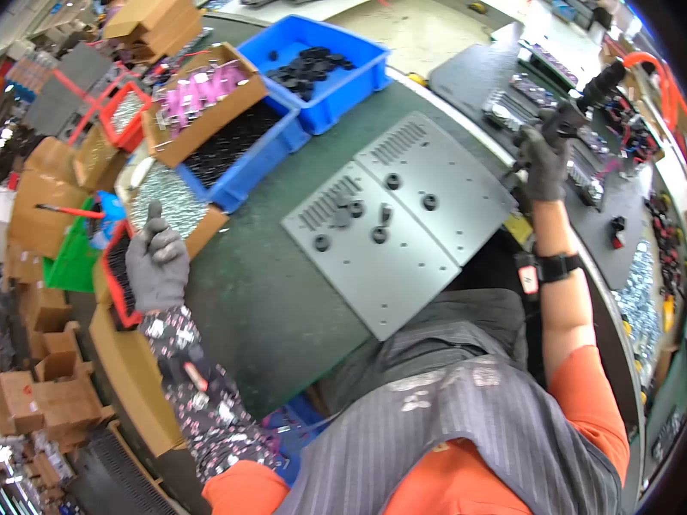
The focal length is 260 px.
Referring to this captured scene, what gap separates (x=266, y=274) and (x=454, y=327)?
0.343m

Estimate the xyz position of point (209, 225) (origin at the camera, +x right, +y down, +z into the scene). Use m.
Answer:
(-0.229, -0.057, 0.409)

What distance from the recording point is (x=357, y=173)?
0.388 meters

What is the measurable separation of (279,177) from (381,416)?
391 millimetres

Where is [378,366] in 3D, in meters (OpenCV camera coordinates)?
(0.064, 0.187, 0.427)

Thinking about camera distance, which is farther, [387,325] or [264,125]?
[264,125]

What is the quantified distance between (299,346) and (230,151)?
13.94 inches

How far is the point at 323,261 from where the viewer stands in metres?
0.370

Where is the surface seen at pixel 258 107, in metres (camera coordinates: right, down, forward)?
(-0.149, -0.279, 0.412)

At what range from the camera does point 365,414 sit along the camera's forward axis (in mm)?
273

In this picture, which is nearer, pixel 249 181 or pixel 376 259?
pixel 376 259

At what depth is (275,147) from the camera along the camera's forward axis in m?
0.380

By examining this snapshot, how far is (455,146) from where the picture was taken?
0.381 meters

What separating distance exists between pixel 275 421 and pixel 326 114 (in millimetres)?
807

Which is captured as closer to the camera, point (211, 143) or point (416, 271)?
point (416, 271)

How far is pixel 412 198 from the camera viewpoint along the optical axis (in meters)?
0.372

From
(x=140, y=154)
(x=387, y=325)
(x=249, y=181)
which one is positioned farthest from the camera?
(x=140, y=154)

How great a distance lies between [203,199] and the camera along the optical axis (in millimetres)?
347

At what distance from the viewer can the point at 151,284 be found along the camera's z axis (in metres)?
0.248

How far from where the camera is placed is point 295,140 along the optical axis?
404mm

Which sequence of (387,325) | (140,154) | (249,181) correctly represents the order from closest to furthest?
(387,325)
(249,181)
(140,154)

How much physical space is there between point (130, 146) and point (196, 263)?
1.220 ft

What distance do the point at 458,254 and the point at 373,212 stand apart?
0.445 feet
